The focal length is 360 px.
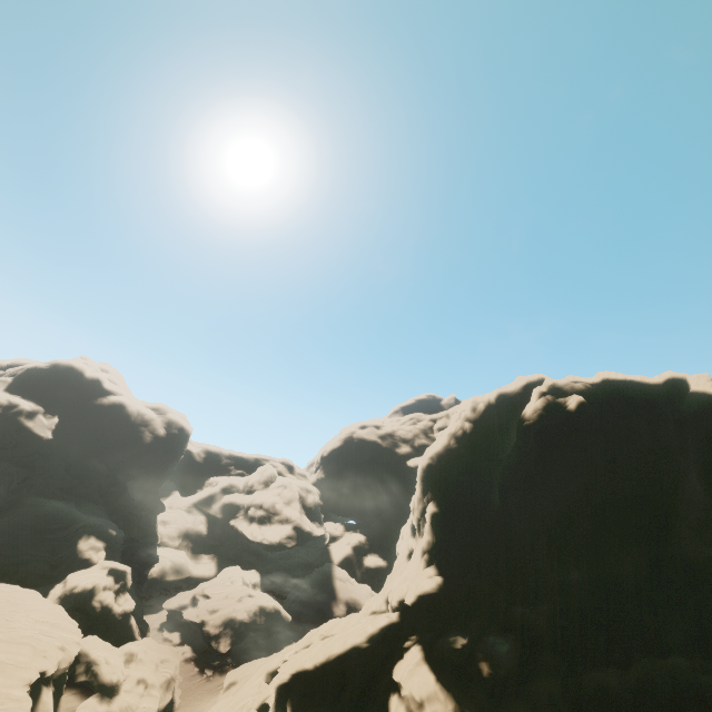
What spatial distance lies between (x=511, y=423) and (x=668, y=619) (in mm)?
16276

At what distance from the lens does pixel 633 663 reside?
24094mm

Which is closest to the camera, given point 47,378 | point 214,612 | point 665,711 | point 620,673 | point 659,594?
point 665,711

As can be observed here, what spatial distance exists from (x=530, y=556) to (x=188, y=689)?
151 feet

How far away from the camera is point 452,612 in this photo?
28.5 metres

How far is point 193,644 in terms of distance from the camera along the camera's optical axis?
51.8 metres

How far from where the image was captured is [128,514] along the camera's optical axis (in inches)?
2516

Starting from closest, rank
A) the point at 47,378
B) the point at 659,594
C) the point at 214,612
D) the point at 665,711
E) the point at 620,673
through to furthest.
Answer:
1. the point at 665,711
2. the point at 620,673
3. the point at 659,594
4. the point at 214,612
5. the point at 47,378

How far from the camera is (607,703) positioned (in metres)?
22.1

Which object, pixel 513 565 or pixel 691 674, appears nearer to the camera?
pixel 691 674

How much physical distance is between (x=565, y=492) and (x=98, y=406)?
78.7m

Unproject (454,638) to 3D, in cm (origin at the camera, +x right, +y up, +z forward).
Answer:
(714, -2045, 2581)

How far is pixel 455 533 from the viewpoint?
3095cm

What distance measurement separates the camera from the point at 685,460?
98.8 ft

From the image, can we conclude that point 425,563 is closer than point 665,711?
No

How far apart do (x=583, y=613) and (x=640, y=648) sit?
138 inches

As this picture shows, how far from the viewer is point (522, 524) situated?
1187 inches

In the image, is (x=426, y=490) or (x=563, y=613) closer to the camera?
(x=563, y=613)

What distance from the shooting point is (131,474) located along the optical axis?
2665 inches

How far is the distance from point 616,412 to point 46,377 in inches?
3354

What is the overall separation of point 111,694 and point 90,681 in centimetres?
244

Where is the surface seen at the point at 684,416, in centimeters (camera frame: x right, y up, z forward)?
(2883, -532, 3122)

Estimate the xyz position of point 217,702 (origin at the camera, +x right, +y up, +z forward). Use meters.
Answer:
(-15.89, -39.76, 40.84)
